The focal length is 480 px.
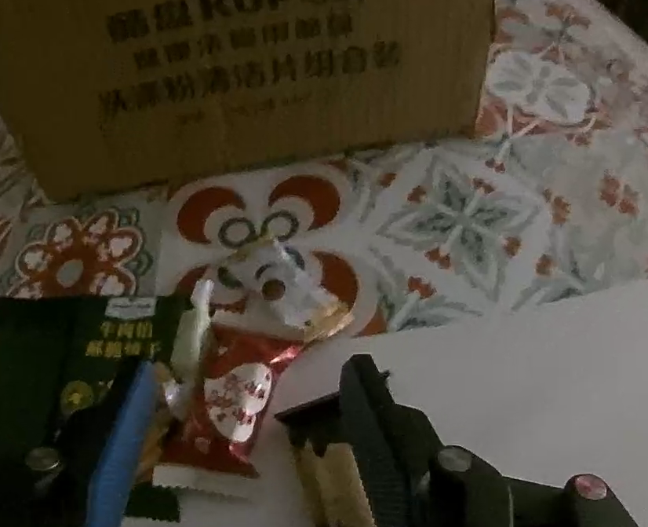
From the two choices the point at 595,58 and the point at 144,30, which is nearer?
the point at 144,30

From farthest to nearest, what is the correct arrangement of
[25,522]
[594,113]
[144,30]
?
[594,113] → [144,30] → [25,522]

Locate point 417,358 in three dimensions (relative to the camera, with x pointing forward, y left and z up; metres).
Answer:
(0.174, -0.035, -0.035)

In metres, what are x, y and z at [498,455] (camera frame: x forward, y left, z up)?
(0.150, -0.061, -0.065)

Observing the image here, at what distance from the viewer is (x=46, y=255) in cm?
21.2

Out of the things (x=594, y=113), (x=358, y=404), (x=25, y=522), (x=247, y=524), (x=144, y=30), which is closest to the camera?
(x=25, y=522)

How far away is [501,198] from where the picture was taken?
0.713ft

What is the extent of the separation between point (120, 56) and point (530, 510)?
200mm

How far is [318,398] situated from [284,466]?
27 millimetres

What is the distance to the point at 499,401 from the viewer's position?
0.161 m

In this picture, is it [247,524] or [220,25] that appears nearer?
[247,524]

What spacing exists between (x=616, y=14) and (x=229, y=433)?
0.678m

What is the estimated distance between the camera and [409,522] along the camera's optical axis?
0.072m

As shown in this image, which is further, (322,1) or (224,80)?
(224,80)

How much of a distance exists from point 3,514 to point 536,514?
9.1 cm

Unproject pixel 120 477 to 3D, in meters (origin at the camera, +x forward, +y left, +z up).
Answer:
(0.081, 0.038, -0.042)

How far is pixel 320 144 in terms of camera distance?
0.754 ft

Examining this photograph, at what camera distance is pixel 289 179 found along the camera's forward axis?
232 mm

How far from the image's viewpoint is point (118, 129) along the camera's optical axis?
198mm

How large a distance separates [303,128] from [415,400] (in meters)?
0.131

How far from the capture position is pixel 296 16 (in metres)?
0.172

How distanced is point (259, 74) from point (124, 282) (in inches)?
4.25

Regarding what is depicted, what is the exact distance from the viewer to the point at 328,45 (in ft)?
0.610
